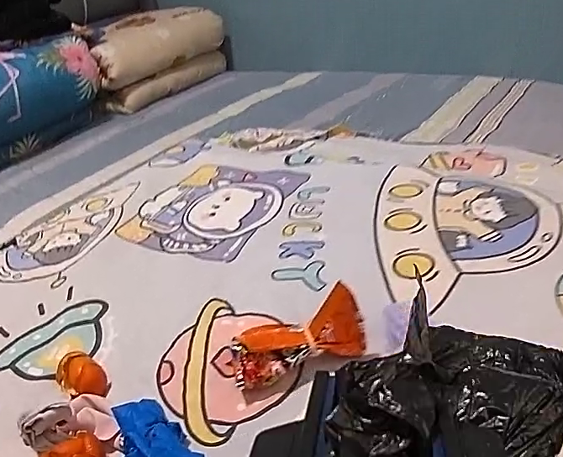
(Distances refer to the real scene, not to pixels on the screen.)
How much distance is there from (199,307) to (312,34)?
1561 millimetres

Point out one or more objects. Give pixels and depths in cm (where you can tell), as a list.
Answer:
- bed [548,128]: 100.1 cm
- crumpled black plastic bag [447,406]

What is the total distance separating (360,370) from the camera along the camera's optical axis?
4.68 inches

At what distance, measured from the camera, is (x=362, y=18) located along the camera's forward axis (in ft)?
5.641

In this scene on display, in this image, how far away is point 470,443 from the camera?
8.7 centimetres

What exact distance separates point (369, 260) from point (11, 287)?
1.730 feet

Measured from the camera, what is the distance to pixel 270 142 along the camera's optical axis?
1105 millimetres

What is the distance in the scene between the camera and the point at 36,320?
24.01 inches

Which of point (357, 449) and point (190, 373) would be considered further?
point (190, 373)

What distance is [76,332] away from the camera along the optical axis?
57.1cm

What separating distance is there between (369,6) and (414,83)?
1.236ft

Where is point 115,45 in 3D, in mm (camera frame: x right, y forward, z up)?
(-608, 1693, 641)

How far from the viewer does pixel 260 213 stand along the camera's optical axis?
75.3cm

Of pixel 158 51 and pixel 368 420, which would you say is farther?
pixel 158 51

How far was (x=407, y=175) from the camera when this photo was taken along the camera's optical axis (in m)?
0.755

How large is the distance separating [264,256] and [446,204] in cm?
24.6

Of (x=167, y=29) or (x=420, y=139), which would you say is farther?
(x=167, y=29)

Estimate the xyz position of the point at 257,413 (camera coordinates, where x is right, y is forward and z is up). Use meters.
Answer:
(-0.024, 0.417, -0.155)
